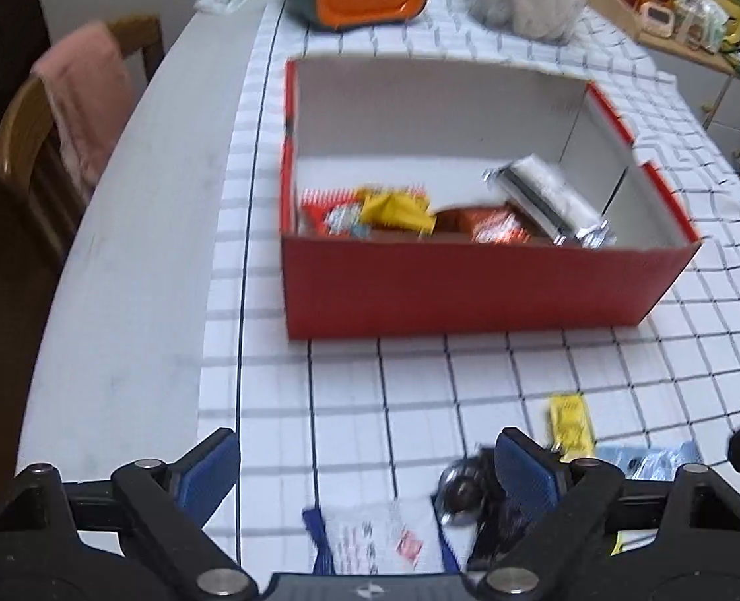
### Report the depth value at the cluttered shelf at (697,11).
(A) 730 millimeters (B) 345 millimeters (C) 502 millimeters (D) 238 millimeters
A

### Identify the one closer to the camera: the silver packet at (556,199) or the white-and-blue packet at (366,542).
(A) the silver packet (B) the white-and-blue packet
B

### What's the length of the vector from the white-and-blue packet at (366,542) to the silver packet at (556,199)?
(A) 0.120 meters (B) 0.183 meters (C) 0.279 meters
C

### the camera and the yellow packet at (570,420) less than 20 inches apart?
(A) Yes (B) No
A

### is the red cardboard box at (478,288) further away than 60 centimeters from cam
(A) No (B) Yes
A

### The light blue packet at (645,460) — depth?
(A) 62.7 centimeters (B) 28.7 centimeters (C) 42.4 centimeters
B

